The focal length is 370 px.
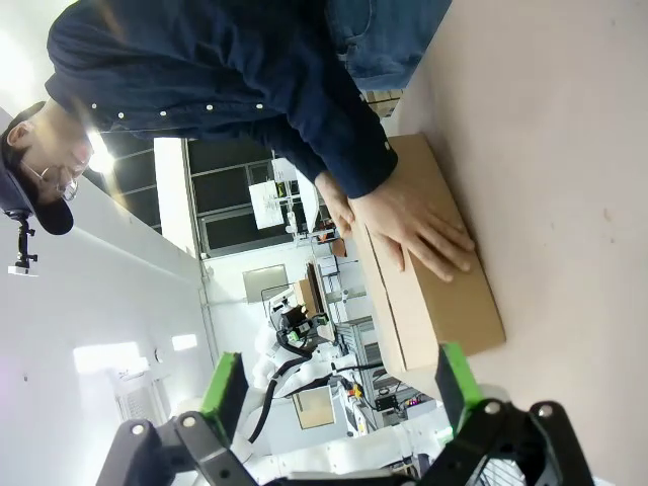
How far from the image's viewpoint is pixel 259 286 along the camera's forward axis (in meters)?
5.420

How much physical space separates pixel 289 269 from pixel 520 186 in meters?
5.221

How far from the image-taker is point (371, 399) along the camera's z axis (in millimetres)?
2300

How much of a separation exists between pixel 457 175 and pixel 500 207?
4.07 inches

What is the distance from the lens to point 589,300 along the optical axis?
28.6 centimetres

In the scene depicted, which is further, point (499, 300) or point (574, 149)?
point (499, 300)

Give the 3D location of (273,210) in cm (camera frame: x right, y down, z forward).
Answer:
(-65.9, -54.5, 460.2)

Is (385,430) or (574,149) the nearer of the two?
(574,149)

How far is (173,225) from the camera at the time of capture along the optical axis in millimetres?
5013

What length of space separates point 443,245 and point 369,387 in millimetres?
2066

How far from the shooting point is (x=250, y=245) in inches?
220.94

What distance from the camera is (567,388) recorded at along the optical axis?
1.072 ft

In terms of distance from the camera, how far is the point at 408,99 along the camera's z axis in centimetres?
58.6

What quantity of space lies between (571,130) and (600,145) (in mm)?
37

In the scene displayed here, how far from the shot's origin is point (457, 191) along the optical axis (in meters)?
0.502

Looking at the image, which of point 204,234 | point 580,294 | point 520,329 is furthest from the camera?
point 204,234

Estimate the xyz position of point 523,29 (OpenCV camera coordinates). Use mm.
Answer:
(198, -223, 279)

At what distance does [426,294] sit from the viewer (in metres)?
0.458

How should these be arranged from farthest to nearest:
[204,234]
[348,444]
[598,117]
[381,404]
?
[204,234]
[381,404]
[348,444]
[598,117]

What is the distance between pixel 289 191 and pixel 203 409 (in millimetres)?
4692

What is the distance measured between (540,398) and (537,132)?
0.317 metres

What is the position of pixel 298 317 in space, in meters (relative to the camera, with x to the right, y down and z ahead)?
(-0.083, 0.197, 1.099)

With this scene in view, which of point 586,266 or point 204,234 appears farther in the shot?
point 204,234
